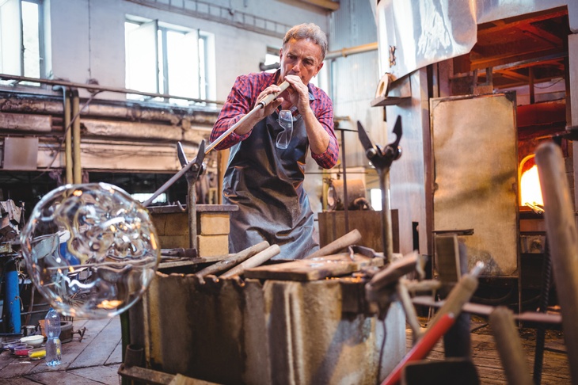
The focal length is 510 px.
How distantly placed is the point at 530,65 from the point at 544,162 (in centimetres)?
664

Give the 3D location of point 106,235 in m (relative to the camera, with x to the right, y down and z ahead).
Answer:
(-0.75, 0.18, 2.11)

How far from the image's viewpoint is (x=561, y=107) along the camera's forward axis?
6910 mm

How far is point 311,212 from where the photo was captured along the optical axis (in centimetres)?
371

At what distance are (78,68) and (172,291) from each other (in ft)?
31.7

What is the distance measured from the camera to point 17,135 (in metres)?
9.82

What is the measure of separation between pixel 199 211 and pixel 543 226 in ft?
15.3

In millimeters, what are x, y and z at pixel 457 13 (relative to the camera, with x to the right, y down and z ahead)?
(1860, -1974, 5676)

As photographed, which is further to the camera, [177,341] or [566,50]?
[566,50]

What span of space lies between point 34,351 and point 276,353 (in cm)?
445

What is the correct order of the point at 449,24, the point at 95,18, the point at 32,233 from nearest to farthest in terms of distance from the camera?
the point at 32,233 → the point at 449,24 → the point at 95,18

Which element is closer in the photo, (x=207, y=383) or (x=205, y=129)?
(x=207, y=383)

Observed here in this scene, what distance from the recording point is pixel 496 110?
18.9ft

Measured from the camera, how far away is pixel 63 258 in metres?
2.16

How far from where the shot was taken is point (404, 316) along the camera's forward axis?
7.53 feet

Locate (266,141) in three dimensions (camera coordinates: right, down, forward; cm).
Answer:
(-15, -35, 351)

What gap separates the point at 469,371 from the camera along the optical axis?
1.39 meters

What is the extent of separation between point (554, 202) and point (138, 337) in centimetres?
191

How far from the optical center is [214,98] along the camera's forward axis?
12.8m

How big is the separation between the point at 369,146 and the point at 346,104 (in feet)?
45.3

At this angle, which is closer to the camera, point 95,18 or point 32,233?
point 32,233

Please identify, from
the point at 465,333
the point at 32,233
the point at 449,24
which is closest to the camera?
the point at 465,333

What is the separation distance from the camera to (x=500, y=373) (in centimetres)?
356
